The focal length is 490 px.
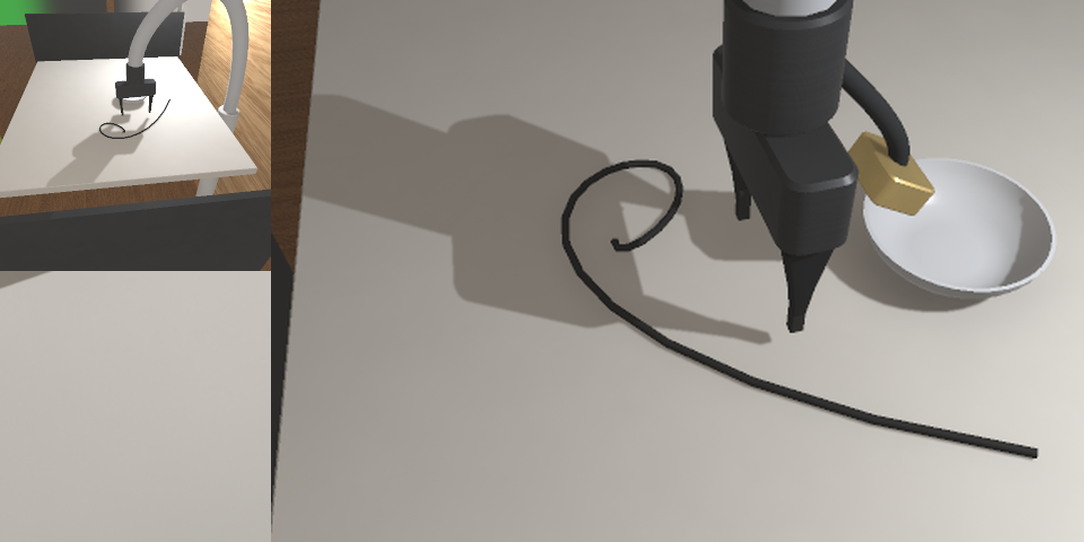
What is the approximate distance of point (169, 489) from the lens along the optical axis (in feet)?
0.353

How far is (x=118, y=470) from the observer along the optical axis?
0.104 meters

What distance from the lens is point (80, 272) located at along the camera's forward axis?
0.086 metres

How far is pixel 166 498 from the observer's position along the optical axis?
10.8cm

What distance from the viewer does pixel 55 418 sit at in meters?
0.096

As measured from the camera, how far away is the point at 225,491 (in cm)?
11.0
